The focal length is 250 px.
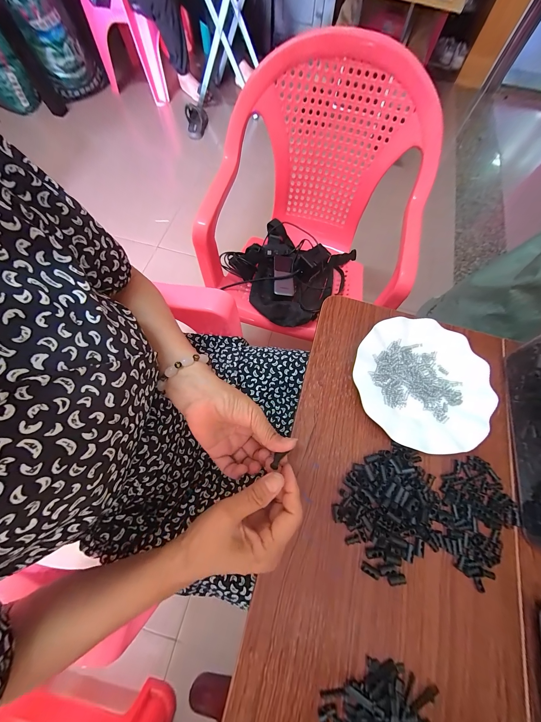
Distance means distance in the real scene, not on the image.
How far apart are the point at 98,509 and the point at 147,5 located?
2.01m

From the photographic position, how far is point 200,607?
68.1 cm

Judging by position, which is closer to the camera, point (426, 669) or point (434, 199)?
point (426, 669)

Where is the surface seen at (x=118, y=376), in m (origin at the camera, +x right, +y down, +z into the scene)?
(-0.127, 0.013, 0.206)

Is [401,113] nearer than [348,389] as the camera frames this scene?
No

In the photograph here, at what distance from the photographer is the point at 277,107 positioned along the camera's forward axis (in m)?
0.55

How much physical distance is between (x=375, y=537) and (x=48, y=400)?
0.34 meters

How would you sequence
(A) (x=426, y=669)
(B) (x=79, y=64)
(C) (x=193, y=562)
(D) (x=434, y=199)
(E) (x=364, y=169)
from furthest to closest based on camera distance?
(B) (x=79, y=64) → (D) (x=434, y=199) → (E) (x=364, y=169) → (A) (x=426, y=669) → (C) (x=193, y=562)

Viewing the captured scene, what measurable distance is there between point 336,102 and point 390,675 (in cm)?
91.7

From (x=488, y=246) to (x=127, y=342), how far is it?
1.65 m

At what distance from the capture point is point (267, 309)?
24.55 inches

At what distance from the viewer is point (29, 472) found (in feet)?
0.52

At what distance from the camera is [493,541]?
0.29 metres

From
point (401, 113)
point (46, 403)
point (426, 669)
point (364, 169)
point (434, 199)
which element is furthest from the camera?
point (434, 199)

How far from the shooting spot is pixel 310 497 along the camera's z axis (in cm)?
30.4

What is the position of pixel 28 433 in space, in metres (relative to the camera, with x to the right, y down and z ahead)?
(-0.162, 0.049, 0.165)

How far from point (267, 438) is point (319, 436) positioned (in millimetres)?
102

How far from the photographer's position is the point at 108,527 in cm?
30.4

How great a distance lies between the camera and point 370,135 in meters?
0.55

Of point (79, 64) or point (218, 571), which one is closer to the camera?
point (218, 571)

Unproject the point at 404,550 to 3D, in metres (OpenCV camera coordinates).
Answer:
(0.154, 0.216, 0.282)

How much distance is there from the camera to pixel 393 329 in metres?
0.37

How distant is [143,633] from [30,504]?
819 millimetres
